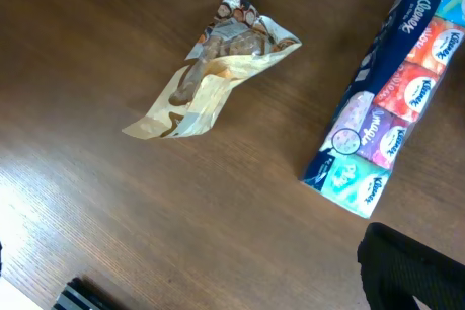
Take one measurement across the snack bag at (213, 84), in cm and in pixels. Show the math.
Actual size ≈ 16.6 cm
Opposite edges: (175, 136), (265, 16)
Size in pixels = √((265 − 175)² + (136 − 16)²) = 150 px
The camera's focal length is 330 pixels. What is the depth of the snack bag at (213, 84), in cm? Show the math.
Depth = focal length × actual size ÷ size in pixels = 330 × 16.6 ÷ 150 = 36.5 cm
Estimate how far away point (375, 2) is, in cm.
39.7
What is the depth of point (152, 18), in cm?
44.1
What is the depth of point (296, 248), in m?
0.39
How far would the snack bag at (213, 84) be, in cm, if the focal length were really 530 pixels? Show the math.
Depth = focal length × actual size ÷ size in pixels = 530 × 16.6 ÷ 150 = 58.7 cm
